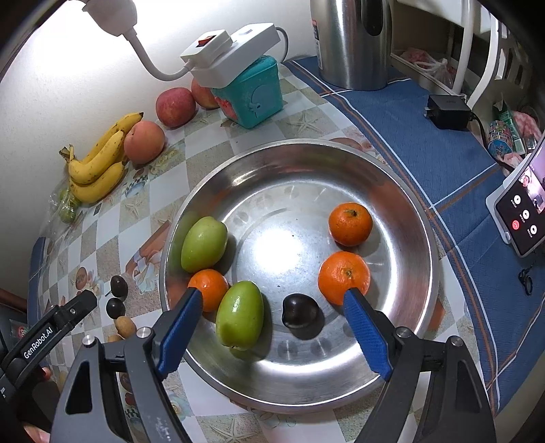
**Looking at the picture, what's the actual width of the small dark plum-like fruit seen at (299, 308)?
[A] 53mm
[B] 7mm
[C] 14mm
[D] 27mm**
D

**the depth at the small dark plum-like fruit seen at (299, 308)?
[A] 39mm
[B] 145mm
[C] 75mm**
B

